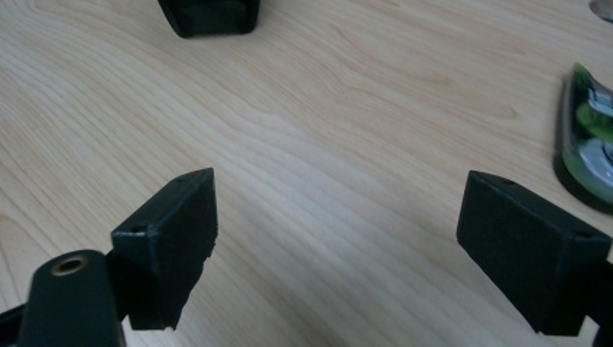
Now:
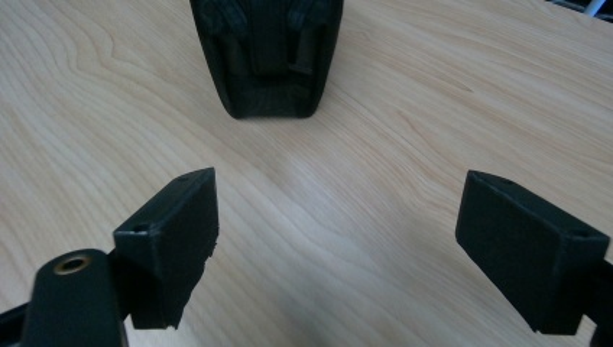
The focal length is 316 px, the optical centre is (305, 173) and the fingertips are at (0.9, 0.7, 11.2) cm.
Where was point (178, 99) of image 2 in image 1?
[132, 27]
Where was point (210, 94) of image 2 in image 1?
[161, 22]
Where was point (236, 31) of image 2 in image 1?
out of view
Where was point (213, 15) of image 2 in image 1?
out of view
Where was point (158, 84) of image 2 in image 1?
[113, 17]
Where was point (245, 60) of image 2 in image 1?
out of view
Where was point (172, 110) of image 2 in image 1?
[127, 35]
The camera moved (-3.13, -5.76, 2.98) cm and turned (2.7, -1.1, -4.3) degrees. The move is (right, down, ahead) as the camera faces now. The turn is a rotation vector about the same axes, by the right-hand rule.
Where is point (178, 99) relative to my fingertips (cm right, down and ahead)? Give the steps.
Same point in image 1: (132, 27)
Lens distortion: small
With the camera's turn undone = (132, 27) rotated by (-2.7, 1.1, 4.3) degrees = (154, 34)
Shift in y = 34 - 99 = -65 px
Pixels from centre = 34 - 173 = -139 px
Depth = (focal length × move down - pixels from centre × move ahead) / shift = (316 × (-5.76) - (-139) × 2.98) / (-65) = (-1820.16 - (-414.22)) / (-65) = -1405.94 / (-65) = 21.6 cm
Right of the camera = (x - centre x) × depth / focal length = (178 - 305) × 21.6 / 316 = -8.7 cm
Down from the camera = (y - centre y) × depth / focal length = (99 - 173) × 21.6 / 316 = -5.1 cm
Offset = (right, down, depth) - fingertips = (-8.7, -5.1, 21.6) - (0.9, 0.7, 11.2) = (-9.6, -5.8, 10.4) cm
Is that point where the fingertips would close? no
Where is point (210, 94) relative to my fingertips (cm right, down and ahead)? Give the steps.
Same point in image 1: (161, 22)
Lens distortion: small
With the camera's turn undone = (161, 22) rotated by (-2.7, 1.1, 4.3) degrees = (182, 31)
Shift in y = 31 - 94 = -63 px
Pixels from centre = 31 - 173 = -142 px
Depth = (focal length × move down - pixels from centre × move ahead) / shift = (316 × (-5.76) - (-142) × 2.98) / (-63) = (-1820.16 - (-423.16)) / (-63) = -1397 / (-63) = 22.2 cm
Right of the camera = (x - centre x) × depth / focal length = (210 - 305) × 22.2 / 316 = -6.7 cm
Down from the camera = (y - centre y) × depth / focal length = (94 - 173) × 22.2 / 316 = -5.5 cm
Offset = (right, down, depth) - fingertips = (-6.7, -5.5, 22.2) - (0.9, 0.7, 11.2) = (-7.6, -6.2, 11.0) cm
Is that point where the fingertips would close? no
